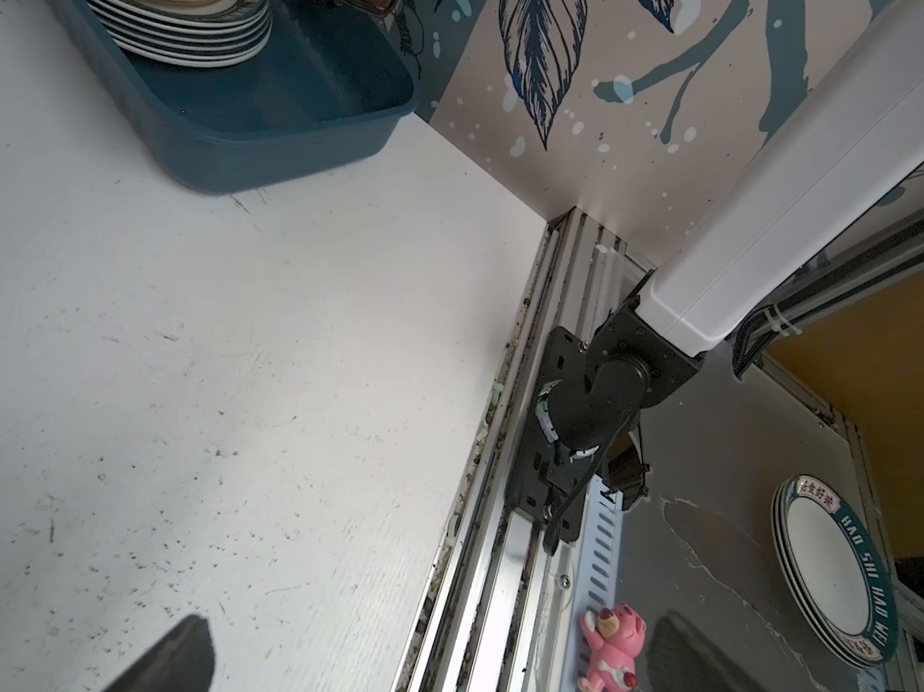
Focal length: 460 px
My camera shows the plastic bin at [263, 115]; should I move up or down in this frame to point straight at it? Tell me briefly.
Nudge it up.
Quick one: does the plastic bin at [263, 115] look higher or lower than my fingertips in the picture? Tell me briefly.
In the picture, the plastic bin at [263, 115] appears higher than the fingertips.
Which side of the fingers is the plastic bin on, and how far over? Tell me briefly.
0.147 m to the left, more or less.
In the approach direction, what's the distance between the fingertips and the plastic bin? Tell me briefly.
Roughly 0.413 m.
